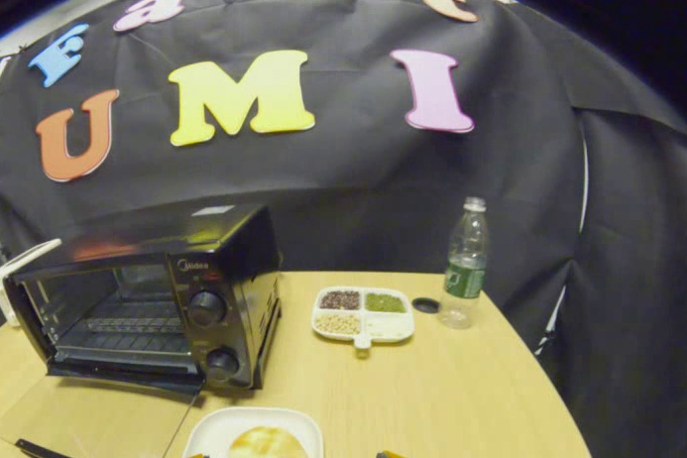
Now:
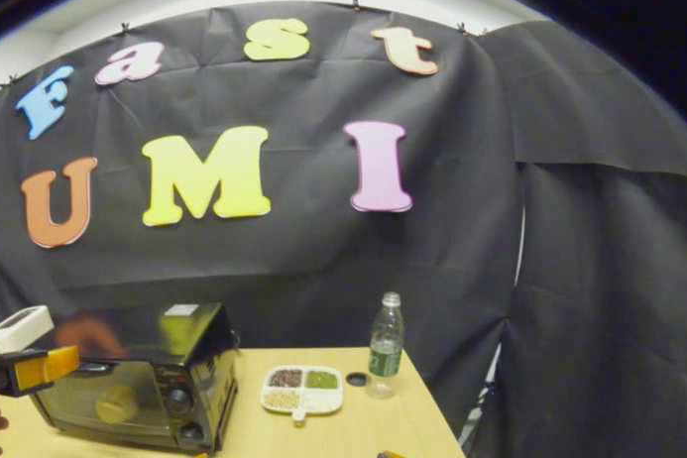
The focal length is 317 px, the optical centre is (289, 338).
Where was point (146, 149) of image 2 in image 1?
[173, 75]
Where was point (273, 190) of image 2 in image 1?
[317, 106]
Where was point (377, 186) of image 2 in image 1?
[433, 107]
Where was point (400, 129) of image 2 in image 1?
[450, 59]
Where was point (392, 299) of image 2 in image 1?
[475, 203]
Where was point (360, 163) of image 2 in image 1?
[412, 84]
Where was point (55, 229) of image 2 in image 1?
[72, 162]
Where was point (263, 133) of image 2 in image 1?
[302, 55]
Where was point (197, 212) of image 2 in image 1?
[232, 129]
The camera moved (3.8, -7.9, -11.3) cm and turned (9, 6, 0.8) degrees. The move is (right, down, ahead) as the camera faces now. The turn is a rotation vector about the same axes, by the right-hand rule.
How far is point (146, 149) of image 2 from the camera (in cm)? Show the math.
Same point in image 1: (173, 75)
Lens distortion: too large to triangulate
Depth by eye ≈ 67.3 cm
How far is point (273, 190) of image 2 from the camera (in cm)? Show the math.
Same point in image 1: (317, 106)
Lens distortion: too large to triangulate
Depth by eye ≈ 74.7 cm
